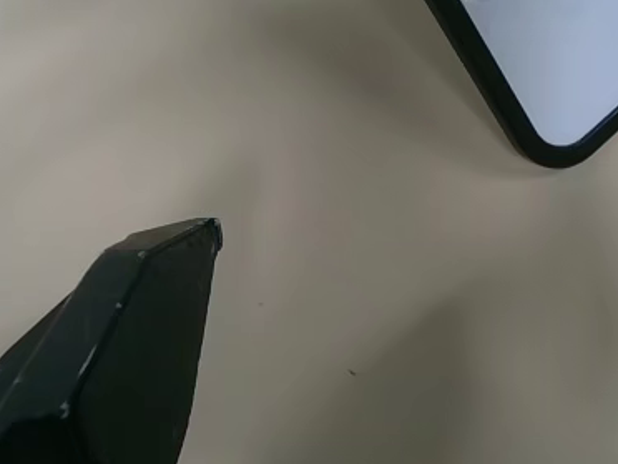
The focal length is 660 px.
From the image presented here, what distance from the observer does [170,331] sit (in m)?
0.082

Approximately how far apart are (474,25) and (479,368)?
0.064m

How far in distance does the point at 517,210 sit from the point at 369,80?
0.133 feet

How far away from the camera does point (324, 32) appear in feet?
0.447

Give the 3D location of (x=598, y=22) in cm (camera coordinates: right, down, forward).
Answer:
(5.8, -4.2, 12.2)

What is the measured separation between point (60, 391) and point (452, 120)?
9.6 centimetres

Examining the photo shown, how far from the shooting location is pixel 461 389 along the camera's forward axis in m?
0.121

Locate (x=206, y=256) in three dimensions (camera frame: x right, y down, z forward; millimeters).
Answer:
(-15, 4, 102)

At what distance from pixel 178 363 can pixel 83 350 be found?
20mm

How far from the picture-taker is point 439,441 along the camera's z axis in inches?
4.68

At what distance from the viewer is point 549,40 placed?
120 millimetres

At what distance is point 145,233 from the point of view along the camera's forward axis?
0.318 feet

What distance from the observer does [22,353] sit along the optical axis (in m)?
0.068

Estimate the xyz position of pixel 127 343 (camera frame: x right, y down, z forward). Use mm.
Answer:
(-18, 11, 71)

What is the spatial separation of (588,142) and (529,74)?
0.069ft

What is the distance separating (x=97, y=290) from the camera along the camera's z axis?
0.074 meters

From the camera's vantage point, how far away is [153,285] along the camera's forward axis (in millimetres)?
78
